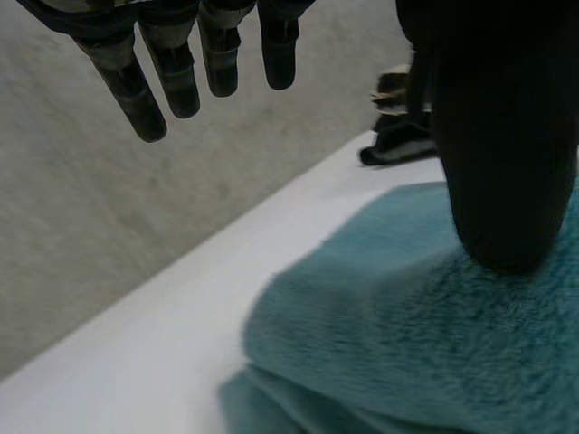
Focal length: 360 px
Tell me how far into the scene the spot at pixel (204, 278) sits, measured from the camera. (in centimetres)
49.6 cm
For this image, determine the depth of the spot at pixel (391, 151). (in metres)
0.534 m
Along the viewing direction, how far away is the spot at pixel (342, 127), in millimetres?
916 mm
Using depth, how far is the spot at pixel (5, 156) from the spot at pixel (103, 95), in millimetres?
179 mm
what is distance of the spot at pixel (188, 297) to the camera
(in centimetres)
46.1 cm
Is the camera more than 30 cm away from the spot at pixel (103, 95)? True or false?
True
